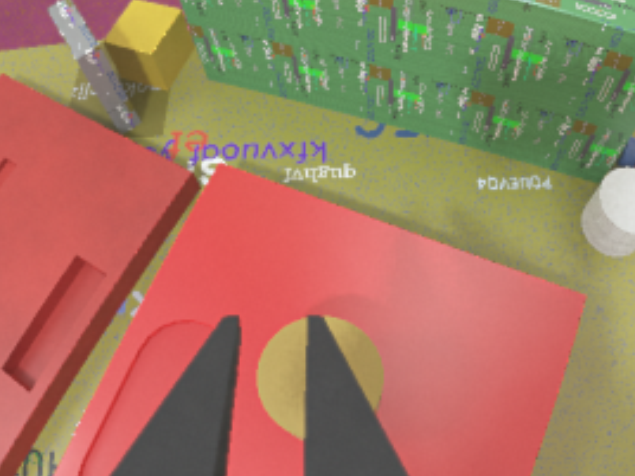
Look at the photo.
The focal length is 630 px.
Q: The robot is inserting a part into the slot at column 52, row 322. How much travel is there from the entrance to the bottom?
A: approx. 13 millimeters
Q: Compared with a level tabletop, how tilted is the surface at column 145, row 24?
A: approx. 0 deg
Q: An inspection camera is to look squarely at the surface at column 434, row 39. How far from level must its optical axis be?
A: approx. 0 deg
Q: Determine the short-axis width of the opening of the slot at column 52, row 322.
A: approx. 23 millimeters
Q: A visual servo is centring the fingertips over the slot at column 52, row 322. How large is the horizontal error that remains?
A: approx. 149 millimeters
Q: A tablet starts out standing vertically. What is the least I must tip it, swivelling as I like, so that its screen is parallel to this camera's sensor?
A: approx. 67 deg
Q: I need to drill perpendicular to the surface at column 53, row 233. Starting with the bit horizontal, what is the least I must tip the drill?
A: approx. 90 deg
